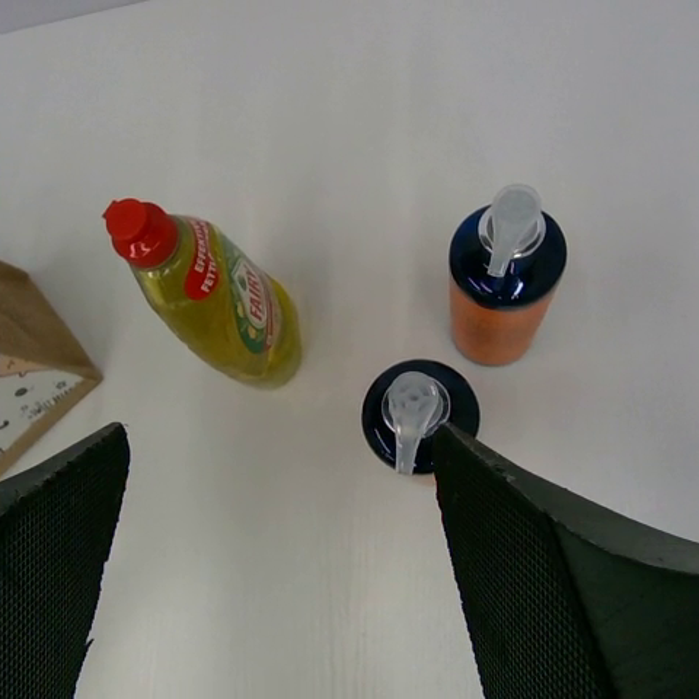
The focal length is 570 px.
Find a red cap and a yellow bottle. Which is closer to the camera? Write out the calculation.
Red cap: pixel (144, 236), depth ≈ 26.0 cm
Yellow bottle: pixel (232, 313), depth ≈ 32.6 cm
Comparison: 26.0 < 32.6
Closer to the camera: red cap
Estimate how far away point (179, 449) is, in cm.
44.4
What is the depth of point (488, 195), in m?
0.426
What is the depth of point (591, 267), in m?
0.394
